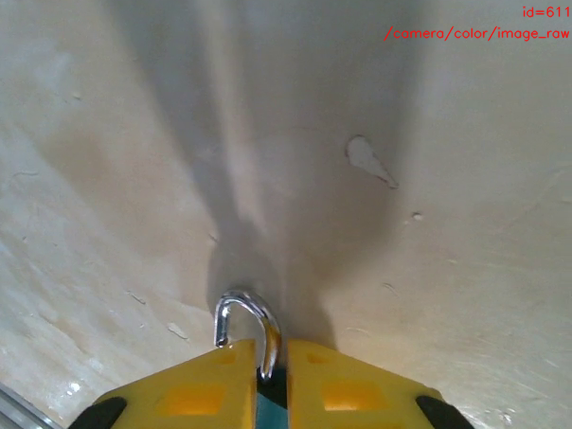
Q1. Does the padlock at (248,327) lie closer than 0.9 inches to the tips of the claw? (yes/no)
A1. yes

